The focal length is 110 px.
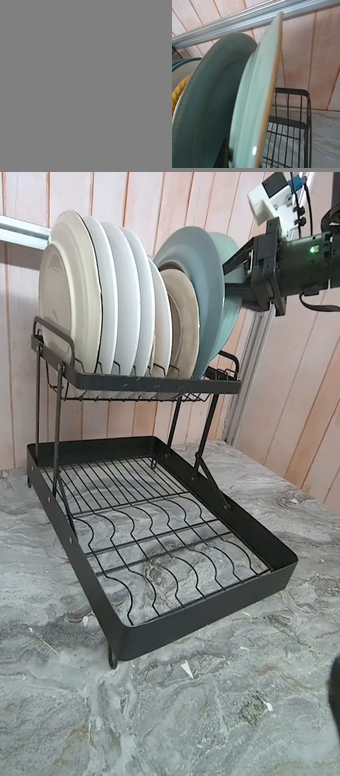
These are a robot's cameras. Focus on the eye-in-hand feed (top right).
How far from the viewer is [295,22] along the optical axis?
0.264 metres

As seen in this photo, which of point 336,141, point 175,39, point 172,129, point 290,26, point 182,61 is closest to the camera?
point 172,129

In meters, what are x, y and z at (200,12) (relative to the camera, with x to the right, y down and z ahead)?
(-0.156, -0.187, 0.274)

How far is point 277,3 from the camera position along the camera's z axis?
20.4cm

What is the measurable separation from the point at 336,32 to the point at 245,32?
20.8 centimetres

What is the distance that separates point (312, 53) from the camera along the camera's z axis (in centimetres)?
31.4

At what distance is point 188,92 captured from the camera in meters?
0.063

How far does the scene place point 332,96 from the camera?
1.364 ft

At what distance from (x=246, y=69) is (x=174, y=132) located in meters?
0.062

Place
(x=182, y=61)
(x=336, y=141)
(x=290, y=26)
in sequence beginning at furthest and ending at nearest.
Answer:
(x=336, y=141) → (x=290, y=26) → (x=182, y=61)

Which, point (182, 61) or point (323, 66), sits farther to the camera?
point (323, 66)

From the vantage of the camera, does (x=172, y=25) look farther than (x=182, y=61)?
Yes

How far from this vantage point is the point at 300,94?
241mm

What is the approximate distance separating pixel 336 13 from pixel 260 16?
0.150 m

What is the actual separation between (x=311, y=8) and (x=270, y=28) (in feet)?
0.566

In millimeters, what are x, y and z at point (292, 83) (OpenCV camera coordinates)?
(123, -3, 406)

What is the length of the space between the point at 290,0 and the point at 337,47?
0.559 feet

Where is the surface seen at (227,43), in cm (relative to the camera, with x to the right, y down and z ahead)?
(-2.7, -3.5, 9.6)

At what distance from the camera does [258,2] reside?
0.243m

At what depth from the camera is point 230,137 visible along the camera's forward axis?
73mm

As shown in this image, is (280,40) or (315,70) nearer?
(280,40)

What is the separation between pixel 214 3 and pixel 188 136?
29.8 centimetres

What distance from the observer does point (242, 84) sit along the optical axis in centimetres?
8.1
